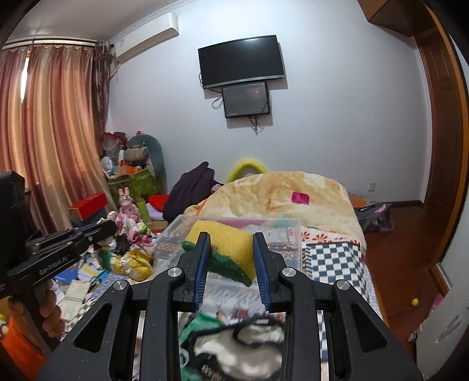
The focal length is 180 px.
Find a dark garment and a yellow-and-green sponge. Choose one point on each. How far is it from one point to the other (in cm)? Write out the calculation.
Dark garment: pixel (193, 188), depth ≈ 101.7 cm
Yellow-and-green sponge: pixel (232, 261), depth ≈ 11.2 cm
Offset in the image plane ≈ 22.0 cm
Depth offset = 101.7 − 11.2 = 90.5 cm
Total distance = √(offset in the image plane² + depth offset²) = √(22.0² + 90.5²) = 93.1 cm
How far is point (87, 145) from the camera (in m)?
1.417
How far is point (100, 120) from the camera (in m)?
1.644
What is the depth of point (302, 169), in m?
1.567
